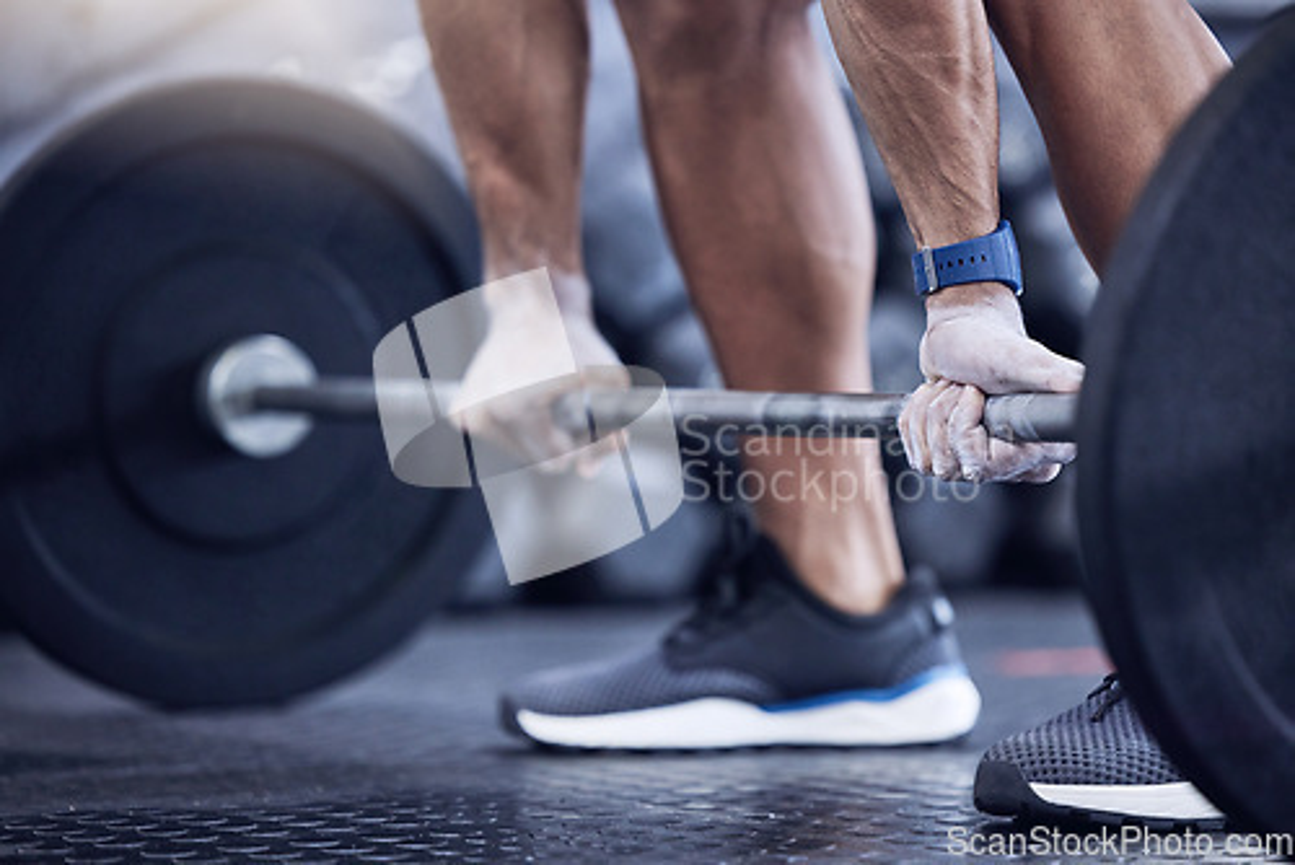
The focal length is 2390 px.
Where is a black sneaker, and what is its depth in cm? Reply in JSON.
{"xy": [767, 677], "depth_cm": 176.2}
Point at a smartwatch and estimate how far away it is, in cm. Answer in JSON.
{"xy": [969, 262], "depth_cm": 139.3}
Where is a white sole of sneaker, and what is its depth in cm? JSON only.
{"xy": [770, 726], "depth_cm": 175.9}
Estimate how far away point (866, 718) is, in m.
1.75
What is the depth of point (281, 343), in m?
2.05
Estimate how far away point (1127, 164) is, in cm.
147.1
